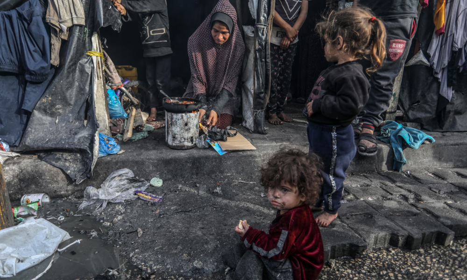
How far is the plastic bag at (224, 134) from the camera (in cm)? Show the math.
Edge pixels: (207, 132), (237, 132)
Actual span ~ 36.4 cm
Apparent span = 237 - 207 = 30 px
Focal length ~ 300 px
Depth = focal length * actual span / apparent span = 300 * 36.4 / 30 = 364.0 cm
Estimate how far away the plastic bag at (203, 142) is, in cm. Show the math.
Edge pixels: (203, 134), (203, 148)
Actual span ~ 17.3 cm
Apparent span = 148 - 134 = 14 px
Depth = focal length * actual span / apparent span = 300 * 17.3 / 14 = 370.7 cm
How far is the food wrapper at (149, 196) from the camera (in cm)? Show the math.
Edge pixels: (134, 193), (162, 200)
Actual span ~ 28.1 cm
Apparent span = sqrt((162 - 134)**2 + (200 - 193)**2) = 29 px
Depth = focal length * actual span / apparent span = 300 * 28.1 / 29 = 290.7 cm
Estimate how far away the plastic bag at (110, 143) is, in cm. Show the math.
Edge pixels: (99, 132), (99, 157)
Actual span ~ 27.6 cm
Apparent span = 157 - 132 = 25 px
Depth = focal length * actual span / apparent span = 300 * 27.6 / 25 = 331.2 cm
